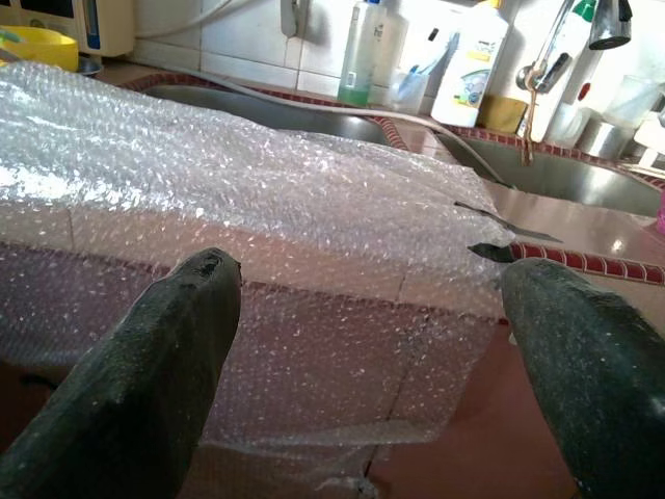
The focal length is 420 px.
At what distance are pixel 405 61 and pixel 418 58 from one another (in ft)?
0.252

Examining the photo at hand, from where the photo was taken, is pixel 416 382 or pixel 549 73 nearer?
pixel 416 382

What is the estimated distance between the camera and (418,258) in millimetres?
333

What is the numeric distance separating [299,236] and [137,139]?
0.548ft

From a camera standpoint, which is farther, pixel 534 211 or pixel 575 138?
pixel 575 138

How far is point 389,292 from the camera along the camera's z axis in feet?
1.155

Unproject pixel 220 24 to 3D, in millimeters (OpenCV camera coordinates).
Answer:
(-208, -411, 785)

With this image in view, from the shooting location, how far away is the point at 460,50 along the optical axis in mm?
748

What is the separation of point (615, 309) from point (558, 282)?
0.043ft

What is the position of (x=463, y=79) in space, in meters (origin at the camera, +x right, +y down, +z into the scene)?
(0.246, -0.299, 0.765)

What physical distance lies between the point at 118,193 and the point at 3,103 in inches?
6.36

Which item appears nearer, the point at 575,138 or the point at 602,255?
the point at 602,255

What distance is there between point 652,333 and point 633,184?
87.1cm

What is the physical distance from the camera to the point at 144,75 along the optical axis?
696 millimetres

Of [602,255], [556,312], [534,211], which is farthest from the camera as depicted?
[534,211]

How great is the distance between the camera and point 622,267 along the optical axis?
0.377 m

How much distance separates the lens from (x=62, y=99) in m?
0.394

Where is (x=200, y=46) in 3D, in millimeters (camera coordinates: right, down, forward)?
(-253, -378, 801)

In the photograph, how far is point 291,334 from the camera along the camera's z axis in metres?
0.393

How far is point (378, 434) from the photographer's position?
483mm

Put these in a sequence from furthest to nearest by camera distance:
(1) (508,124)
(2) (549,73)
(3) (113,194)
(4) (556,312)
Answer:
(1) (508,124), (2) (549,73), (3) (113,194), (4) (556,312)

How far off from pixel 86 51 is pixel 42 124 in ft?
1.277

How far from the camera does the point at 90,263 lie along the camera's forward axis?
356mm
